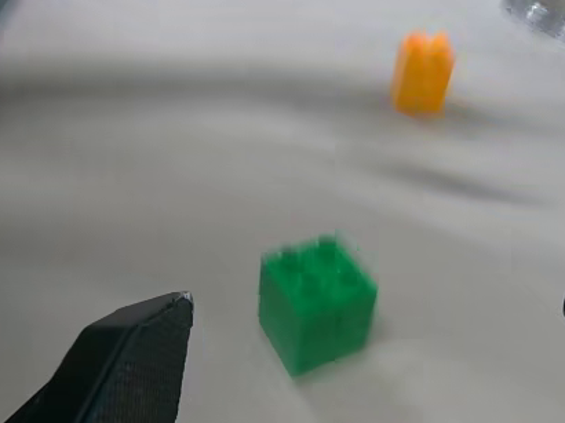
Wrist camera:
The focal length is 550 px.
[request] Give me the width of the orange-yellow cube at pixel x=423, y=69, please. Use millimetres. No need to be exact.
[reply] 35
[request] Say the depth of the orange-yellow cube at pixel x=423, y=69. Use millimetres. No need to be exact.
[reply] 327
